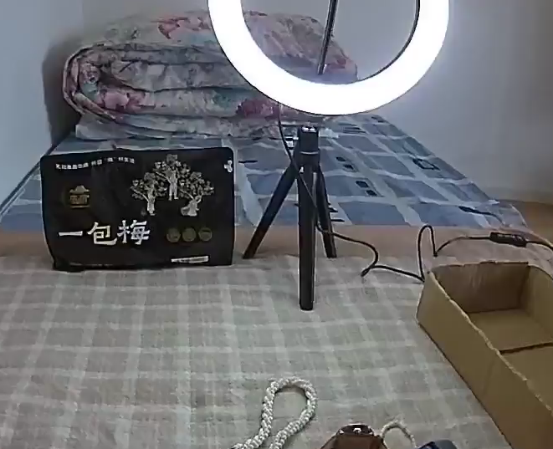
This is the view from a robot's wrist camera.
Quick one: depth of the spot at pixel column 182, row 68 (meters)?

Close to 1.24m.

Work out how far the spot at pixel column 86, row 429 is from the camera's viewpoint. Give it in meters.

About 0.37m.

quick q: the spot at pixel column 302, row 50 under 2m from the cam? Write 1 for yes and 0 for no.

1

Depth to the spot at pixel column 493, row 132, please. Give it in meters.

Maybe 1.96m.

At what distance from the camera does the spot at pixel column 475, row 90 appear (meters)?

I'd estimate 1.88m.

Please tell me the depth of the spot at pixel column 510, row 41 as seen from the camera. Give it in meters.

Maybe 1.81m.

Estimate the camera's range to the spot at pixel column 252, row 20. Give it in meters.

Roughly 1.24m from the viewpoint.

